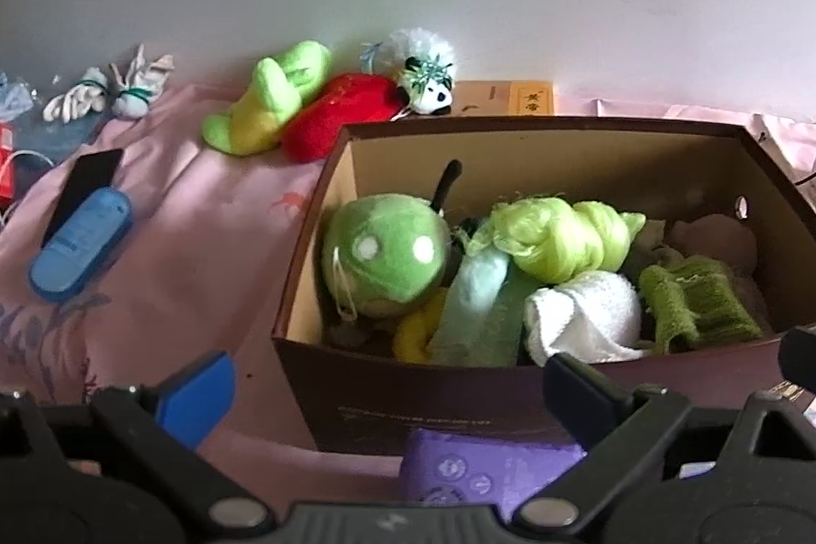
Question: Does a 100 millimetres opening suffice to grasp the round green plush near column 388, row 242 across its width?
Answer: Yes

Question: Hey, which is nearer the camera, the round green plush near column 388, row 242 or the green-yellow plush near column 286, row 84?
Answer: The round green plush

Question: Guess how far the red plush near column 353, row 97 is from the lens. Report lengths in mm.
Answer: Approx. 584 millimetres

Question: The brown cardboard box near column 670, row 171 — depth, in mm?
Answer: Approx. 390 millimetres

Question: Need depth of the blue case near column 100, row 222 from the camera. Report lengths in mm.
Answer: Approx. 494 millimetres

